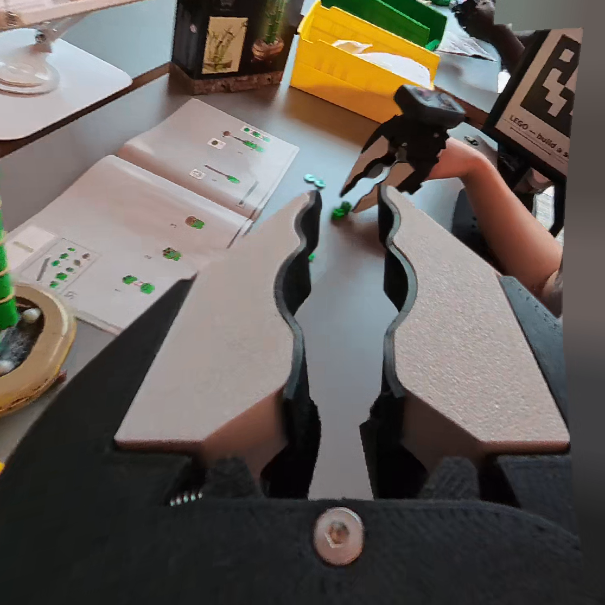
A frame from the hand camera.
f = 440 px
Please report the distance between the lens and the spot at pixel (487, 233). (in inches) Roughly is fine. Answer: 23 inches.
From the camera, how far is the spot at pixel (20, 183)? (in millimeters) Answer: 458 millimeters.
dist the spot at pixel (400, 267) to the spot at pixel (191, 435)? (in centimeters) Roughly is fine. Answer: 5 centimeters.
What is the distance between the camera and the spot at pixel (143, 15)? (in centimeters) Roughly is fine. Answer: 74 centimeters.
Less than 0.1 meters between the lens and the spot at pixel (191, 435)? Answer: Yes.
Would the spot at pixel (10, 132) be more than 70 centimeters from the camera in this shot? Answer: No.
